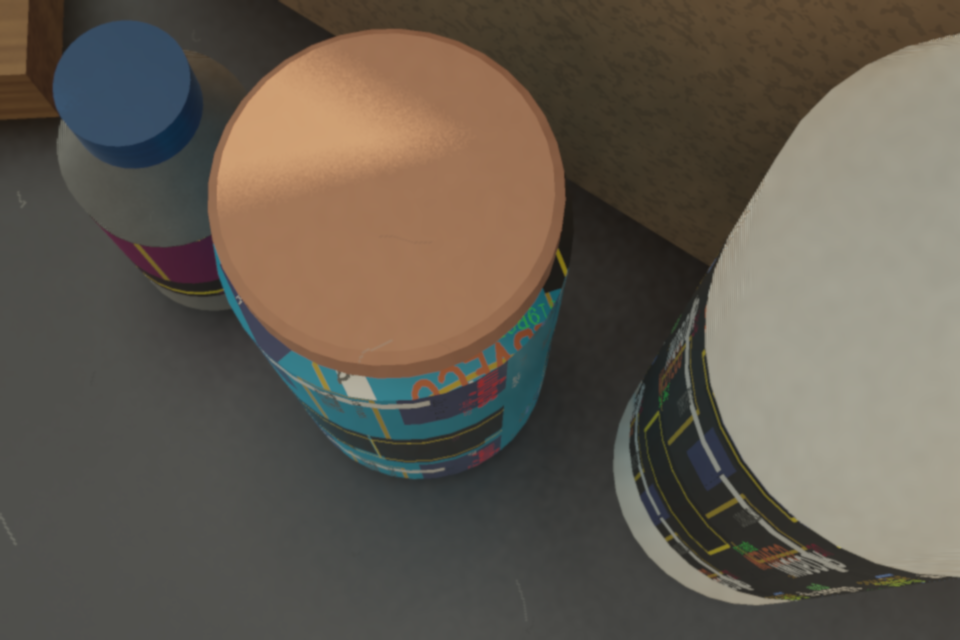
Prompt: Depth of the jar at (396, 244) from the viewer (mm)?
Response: 220 millimeters.

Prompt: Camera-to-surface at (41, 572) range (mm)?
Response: 344 millimeters.

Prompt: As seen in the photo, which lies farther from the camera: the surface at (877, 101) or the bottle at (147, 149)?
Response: The bottle at (147, 149).

